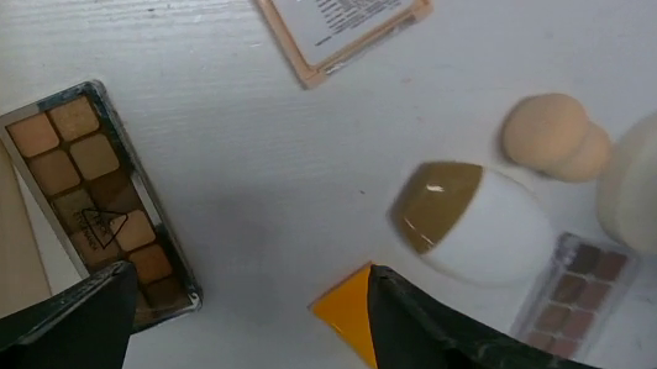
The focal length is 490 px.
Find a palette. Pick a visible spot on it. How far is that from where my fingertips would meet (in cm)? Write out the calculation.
Where the fingertips would meet: pixel (249, 274), depth: about 14.9 cm
Palette: pixel (67, 141), depth: about 23.2 cm
Ahead = object depth - fingertip depth = 23.2 - 14.9 = 8.3 cm
Right of the fingertips: about -9.1 cm
Down from the fingertips: about -5.4 cm
Total distance = sqrt(ahead^2 + right^2 + down^2) = sqrt(8.3^2 + (-9.1)^2 + (-5.4)^2) = 13.4 cm
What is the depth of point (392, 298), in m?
0.118
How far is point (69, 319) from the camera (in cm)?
10.1
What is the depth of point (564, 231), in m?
0.288
